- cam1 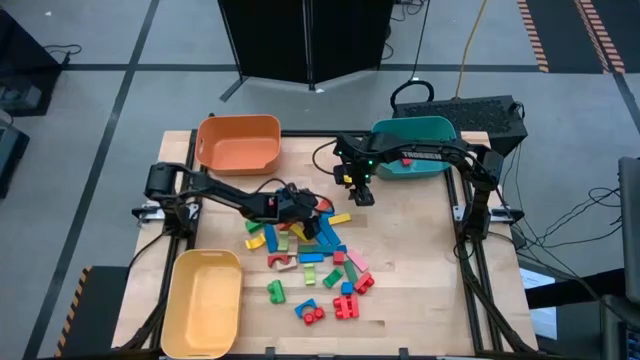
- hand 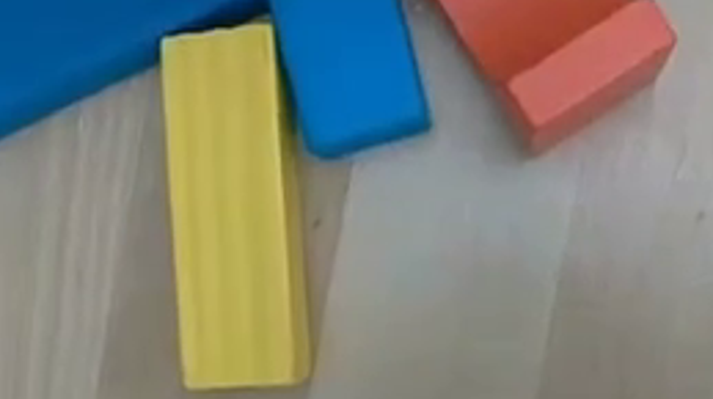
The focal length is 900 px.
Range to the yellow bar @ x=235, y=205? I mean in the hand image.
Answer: 18.1 cm
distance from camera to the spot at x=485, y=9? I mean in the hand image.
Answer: 17.2 cm
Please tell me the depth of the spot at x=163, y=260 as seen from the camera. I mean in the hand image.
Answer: 19.7 cm
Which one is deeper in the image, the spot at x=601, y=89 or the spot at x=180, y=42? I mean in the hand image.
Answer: the spot at x=180, y=42
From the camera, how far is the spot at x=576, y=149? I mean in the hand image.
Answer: 18.3 cm
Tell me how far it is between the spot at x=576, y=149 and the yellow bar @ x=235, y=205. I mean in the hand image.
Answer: 7.0 cm
